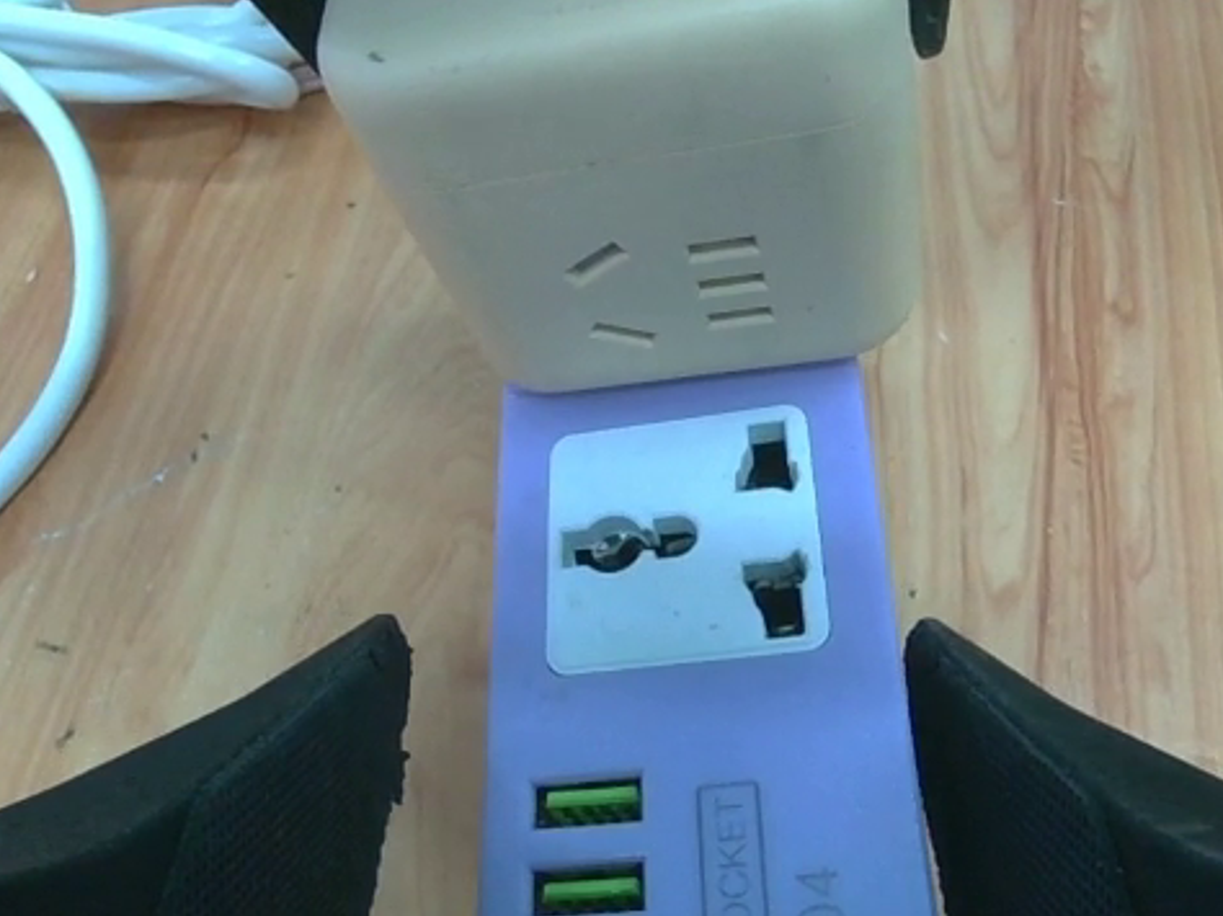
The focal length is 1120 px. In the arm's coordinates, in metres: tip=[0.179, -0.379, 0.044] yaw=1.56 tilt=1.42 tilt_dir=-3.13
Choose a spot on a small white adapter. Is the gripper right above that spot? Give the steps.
Small white adapter: at (617, 63)
Going straight down, the gripper lands at: (651, 632)
Gap right in the picture ≈ 0.010 m (measured in the arm's xy plane; from this camera angle, the point appears left of the landing spot)
Gap up in the picture ≈ 0.023 m
Picture right, in the arm's axes = (cos(yaw), sin(yaw)) = (cos(1.56), sin(1.56)) = (0.011, 1.000)
Picture up, in the arm's axes = (-sin(yaw), cos(yaw)) = (-1.000, 0.011)
Move = gap right × picture right + gap up × picture up = 0.010 × (0.011, 1.000) + 0.023 × (-1.000, 0.011) = (-0.023, 0.010) m
New position = tip + move = (0.179, -0.379) + (-0.023, 0.010) = (0.156, -0.369) m
Length of the move = √((-0.023)² + 0.010²) = 0.025 m
Lined up (within 0.02 m)? 0.025 ≥ 0.02, so no
